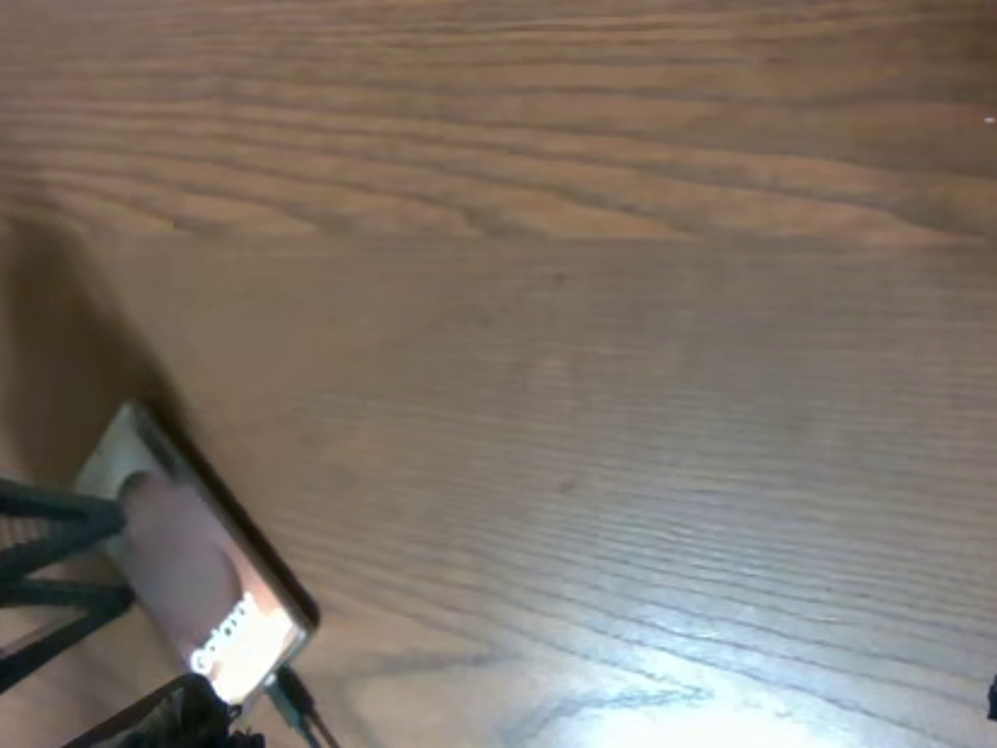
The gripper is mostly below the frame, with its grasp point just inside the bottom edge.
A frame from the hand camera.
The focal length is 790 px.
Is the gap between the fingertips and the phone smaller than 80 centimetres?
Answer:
Yes.
